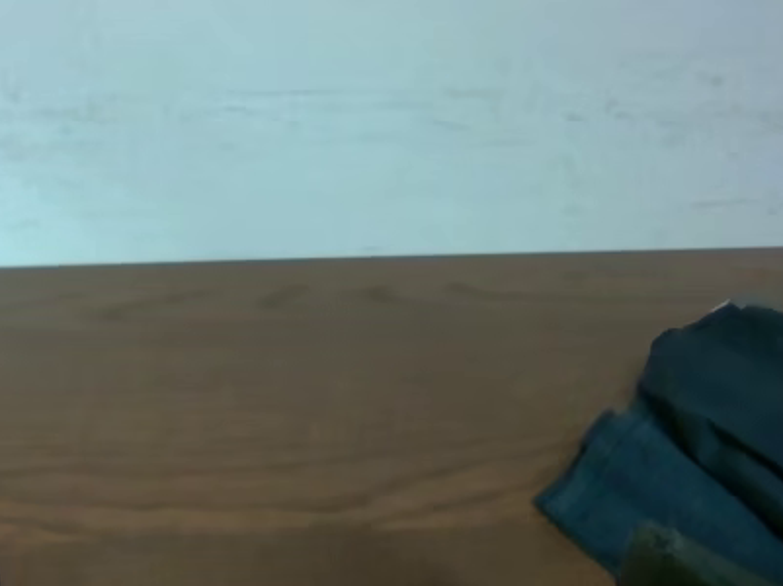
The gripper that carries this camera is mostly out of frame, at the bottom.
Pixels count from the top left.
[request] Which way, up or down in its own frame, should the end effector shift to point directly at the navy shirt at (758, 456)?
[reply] down
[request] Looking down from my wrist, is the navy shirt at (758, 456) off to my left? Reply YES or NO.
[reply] NO
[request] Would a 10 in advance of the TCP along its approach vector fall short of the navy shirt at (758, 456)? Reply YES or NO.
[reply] NO
